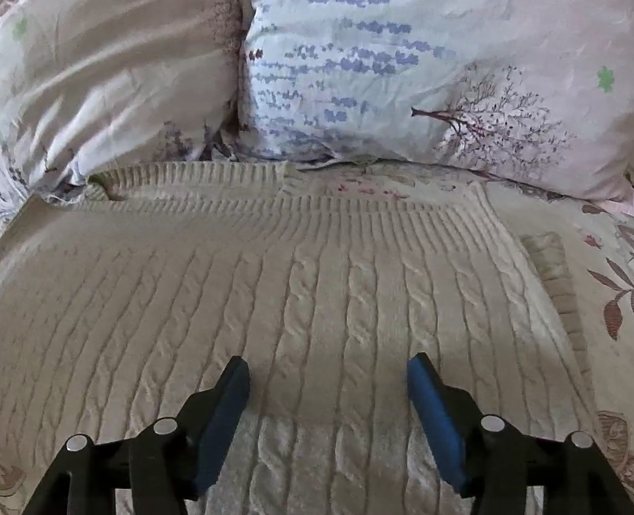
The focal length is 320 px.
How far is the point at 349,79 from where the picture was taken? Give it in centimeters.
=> 21.5 centimeters or so.
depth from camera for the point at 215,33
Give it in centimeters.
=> Somewhere near 21.7 centimeters.
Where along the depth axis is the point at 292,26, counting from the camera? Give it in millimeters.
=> Approximately 201 millimeters.
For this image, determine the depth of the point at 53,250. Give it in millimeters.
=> It's roughly 183 millimeters from the lens.
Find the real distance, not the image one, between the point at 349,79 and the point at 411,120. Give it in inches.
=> Around 2.2 inches.
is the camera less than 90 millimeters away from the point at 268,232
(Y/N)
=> N
